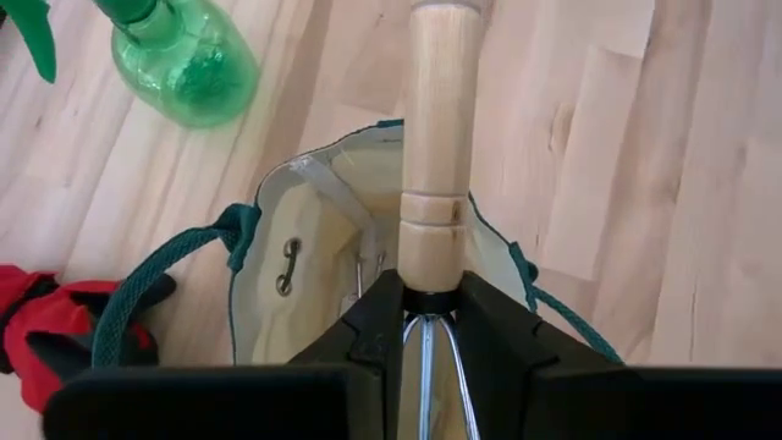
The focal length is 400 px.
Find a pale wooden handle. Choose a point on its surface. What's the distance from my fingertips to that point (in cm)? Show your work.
Where the fingertips would meet: at (430, 293), depth ≈ 11.0 cm
Pale wooden handle: at (446, 22), depth ≈ 8.8 cm
Forward = object depth - fingertip depth = 8.8 - 11.0 = -2.2 cm
Right of the fingertips ≈ 0.2 cm
Down from the fingertips ≈ -6.4 cm
Straight-line distance = √(forward² + right² + down²) = √((-2.2)² + 0.2² + (-6.4)²) = 6.8 cm
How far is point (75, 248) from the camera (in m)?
0.300
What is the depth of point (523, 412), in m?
0.060
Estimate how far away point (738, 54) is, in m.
0.322
